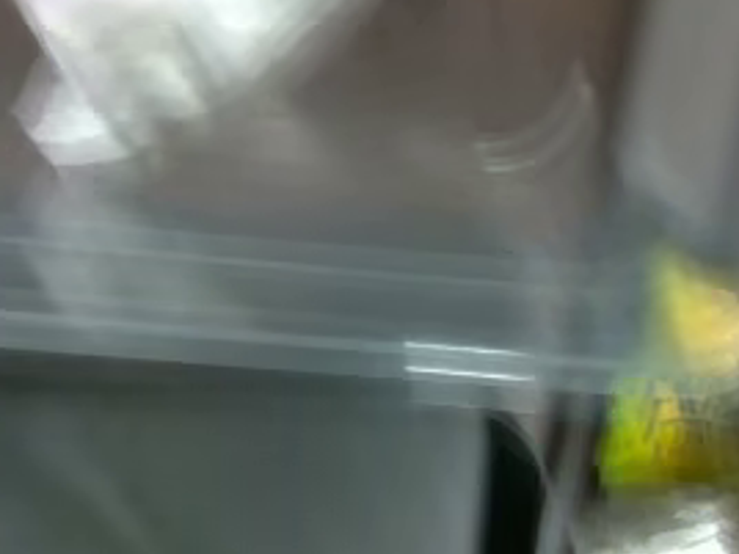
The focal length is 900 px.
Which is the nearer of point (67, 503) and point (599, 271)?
point (599, 271)

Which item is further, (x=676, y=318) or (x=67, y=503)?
(x=67, y=503)

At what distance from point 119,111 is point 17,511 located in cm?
10.4

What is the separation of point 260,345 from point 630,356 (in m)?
0.092

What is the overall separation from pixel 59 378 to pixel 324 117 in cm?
9.0

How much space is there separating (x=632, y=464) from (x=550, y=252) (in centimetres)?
5.9

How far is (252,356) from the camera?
0.227 meters

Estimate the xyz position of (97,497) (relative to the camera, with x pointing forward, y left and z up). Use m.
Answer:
(0.238, 0.067, -0.056)

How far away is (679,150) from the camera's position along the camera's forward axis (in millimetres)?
167

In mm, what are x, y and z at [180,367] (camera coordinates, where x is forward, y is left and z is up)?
(228, 44, -22)

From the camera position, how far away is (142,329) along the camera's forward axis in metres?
0.226

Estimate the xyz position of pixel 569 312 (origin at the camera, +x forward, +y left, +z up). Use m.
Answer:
(0.221, -0.050, -0.009)

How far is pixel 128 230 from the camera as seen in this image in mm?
220

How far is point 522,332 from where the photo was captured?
0.732 feet

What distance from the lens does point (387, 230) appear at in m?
0.218

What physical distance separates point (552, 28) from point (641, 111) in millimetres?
27

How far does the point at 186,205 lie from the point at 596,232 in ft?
0.316

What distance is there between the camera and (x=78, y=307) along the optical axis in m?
0.225

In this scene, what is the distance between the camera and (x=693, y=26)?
170 millimetres

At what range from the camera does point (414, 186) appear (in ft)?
0.704
